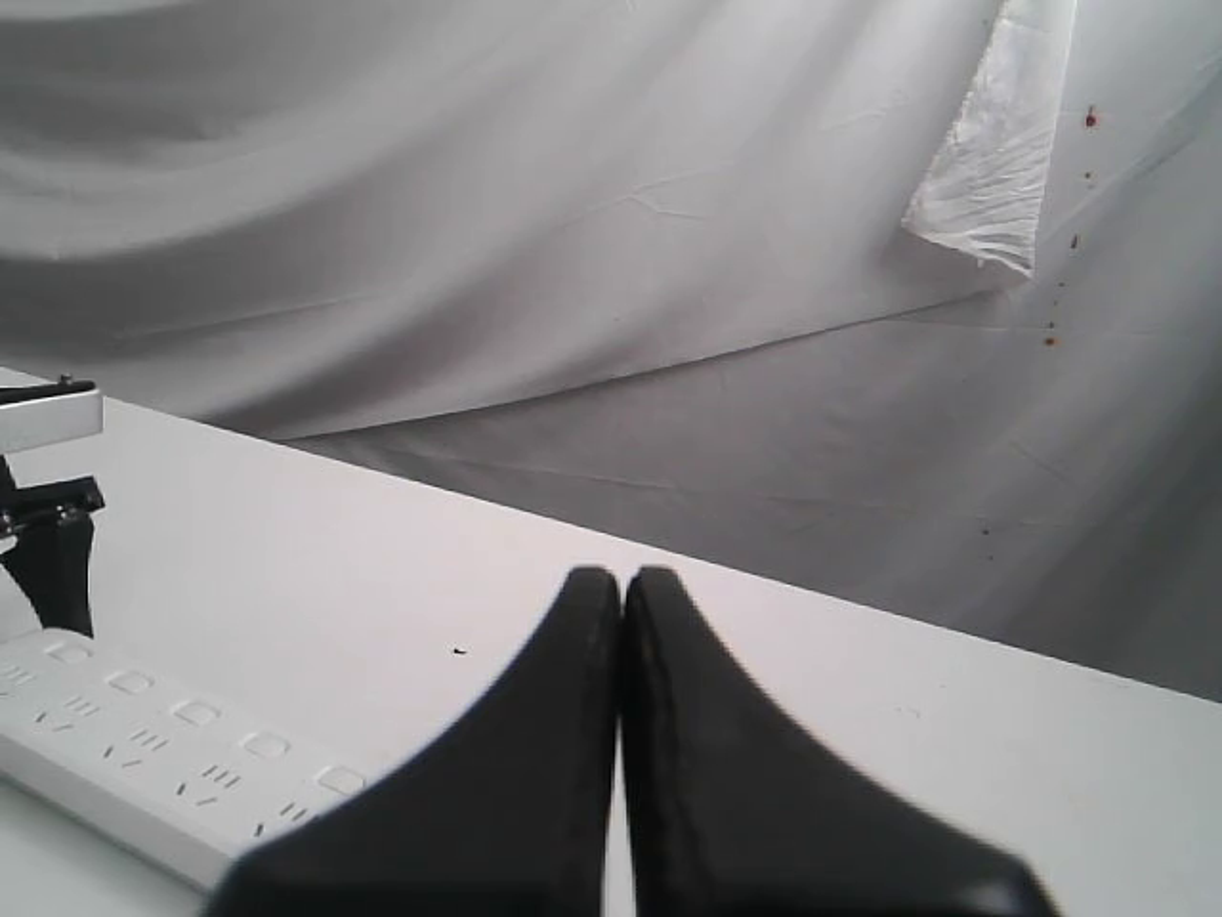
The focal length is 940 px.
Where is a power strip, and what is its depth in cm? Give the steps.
Position in the image: (188, 782)
Opposite edges: (119, 844), (193, 693)
Size in the image = √((193 - 119)² + (844 - 693)²) = 168 px
True size ≈ 7.6 cm
Distance from the camera = focal length · true size / size in the image = 940 · 7.6 / 168 = 42.5 cm
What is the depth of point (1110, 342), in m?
1.093
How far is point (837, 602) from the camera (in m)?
0.703
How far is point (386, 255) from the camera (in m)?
1.331
